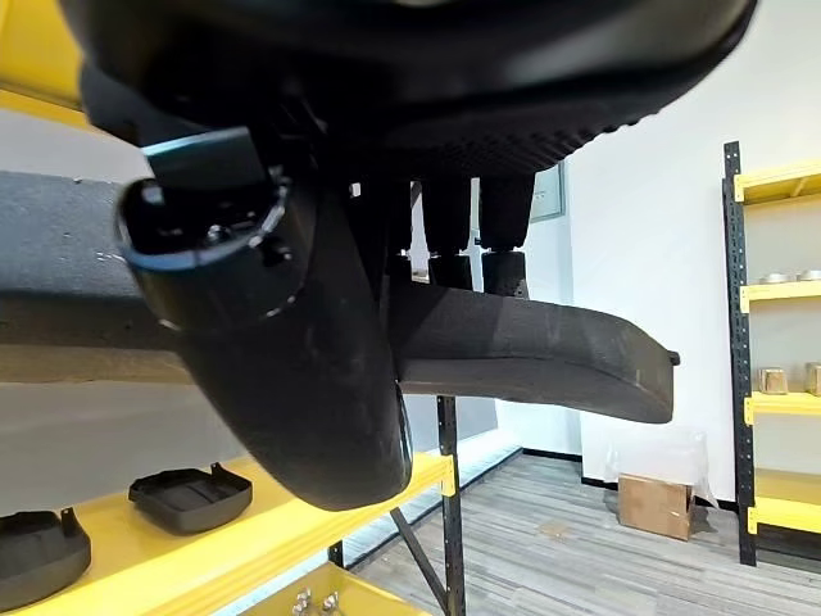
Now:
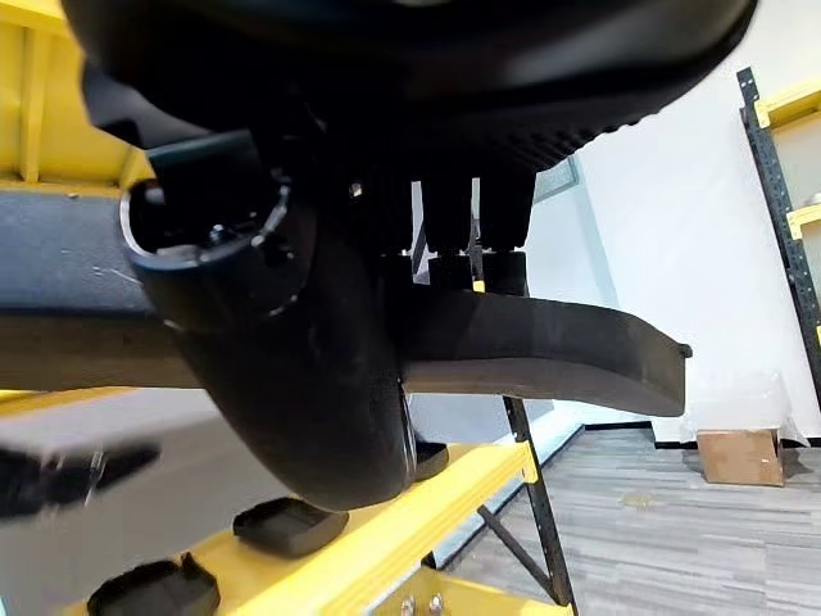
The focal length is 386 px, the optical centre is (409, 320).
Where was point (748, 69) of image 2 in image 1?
[735, 143]
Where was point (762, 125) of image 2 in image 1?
[737, 199]
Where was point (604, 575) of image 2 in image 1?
[504, 597]
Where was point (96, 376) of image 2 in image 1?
on the gripper
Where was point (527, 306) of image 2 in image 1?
on the gripper
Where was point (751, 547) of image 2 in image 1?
[645, 593]
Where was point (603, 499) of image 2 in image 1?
[522, 523]
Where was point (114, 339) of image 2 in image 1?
on the gripper
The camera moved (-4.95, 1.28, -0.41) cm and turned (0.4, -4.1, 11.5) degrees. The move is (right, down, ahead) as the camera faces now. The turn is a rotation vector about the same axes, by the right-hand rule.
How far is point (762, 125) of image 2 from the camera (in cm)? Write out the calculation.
In image 1: (737, 199)
Lens distortion: small
Without the rotation = (737, 199) rotated by (-0.4, 4.1, -11.5) degrees = (753, 125)
Shift in x = 753 - 762 = -9 px, too small to triangulate
Depth ≈ 146.0 cm
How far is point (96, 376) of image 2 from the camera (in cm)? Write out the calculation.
In image 1: it moves with the camera, so can't triangulate
Depth ≈ 8.3 cm
